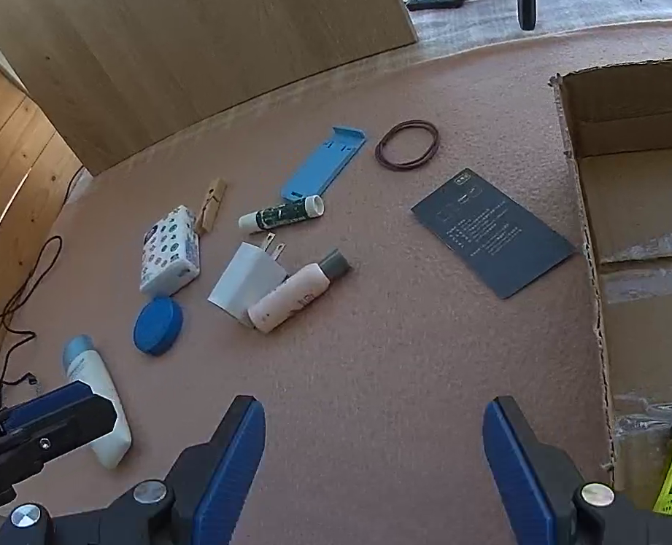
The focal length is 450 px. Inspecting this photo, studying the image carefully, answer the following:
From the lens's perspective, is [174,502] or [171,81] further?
[171,81]

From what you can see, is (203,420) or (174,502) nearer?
(174,502)

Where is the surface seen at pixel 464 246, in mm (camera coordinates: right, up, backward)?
(76, 16, -259)

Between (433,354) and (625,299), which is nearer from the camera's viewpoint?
(625,299)

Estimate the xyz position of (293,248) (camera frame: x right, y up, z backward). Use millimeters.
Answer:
(-31, 17, -330)

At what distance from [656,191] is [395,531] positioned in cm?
23.3

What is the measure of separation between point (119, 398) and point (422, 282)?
0.884ft

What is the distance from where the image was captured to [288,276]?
0.318 m

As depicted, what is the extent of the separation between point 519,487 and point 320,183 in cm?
29.6

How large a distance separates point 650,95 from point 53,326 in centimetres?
62.4

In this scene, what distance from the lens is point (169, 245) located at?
0.366m

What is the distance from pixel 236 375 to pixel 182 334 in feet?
0.255

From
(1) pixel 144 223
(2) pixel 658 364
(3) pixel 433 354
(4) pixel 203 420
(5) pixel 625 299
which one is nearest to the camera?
(2) pixel 658 364

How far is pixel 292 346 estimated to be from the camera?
0.284m

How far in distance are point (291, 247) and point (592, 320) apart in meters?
0.213

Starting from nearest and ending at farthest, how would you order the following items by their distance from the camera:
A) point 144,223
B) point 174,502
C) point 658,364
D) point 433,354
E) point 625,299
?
point 174,502 < point 658,364 < point 625,299 < point 433,354 < point 144,223

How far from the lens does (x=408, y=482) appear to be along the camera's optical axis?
20.4 cm

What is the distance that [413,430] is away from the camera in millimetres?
218

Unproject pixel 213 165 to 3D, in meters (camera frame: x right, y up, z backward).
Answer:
(-0.132, 0.115, -0.462)

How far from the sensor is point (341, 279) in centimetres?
29.2

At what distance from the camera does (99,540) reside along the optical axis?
0.064 metres

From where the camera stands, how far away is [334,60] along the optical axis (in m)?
0.449

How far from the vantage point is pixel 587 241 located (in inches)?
6.17
